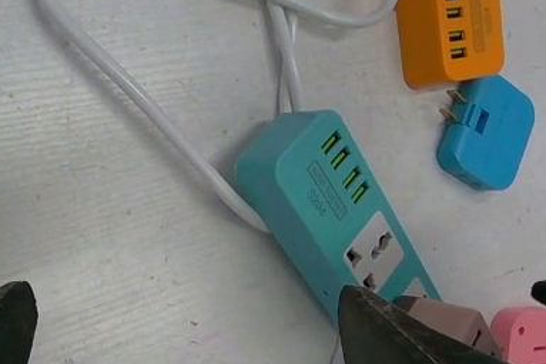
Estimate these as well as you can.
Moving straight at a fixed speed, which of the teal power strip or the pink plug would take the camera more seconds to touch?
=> the pink plug
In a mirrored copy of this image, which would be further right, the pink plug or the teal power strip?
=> the teal power strip
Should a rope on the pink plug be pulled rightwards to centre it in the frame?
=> no
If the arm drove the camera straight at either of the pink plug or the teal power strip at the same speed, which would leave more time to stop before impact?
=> the pink plug
